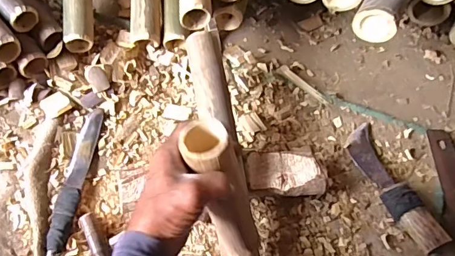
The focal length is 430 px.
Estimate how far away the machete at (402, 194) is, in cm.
71.9
